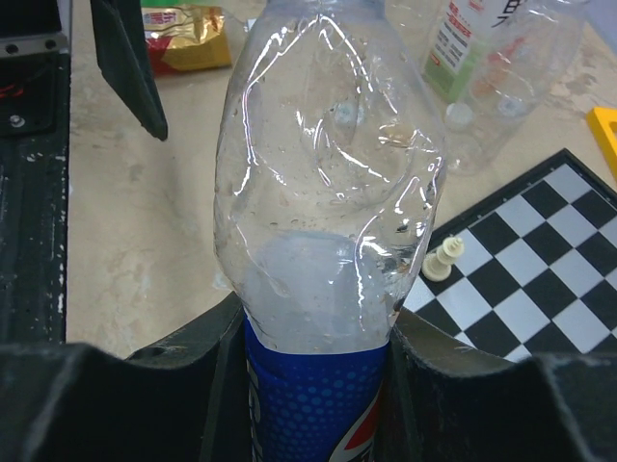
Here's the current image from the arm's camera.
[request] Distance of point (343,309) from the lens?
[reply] 75 millimetres
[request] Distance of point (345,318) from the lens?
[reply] 75 millimetres
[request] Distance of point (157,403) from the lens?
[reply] 51 millimetres
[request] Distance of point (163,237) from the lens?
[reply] 377 millimetres
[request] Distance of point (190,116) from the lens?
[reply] 442 millimetres
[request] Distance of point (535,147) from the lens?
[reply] 432 millimetres
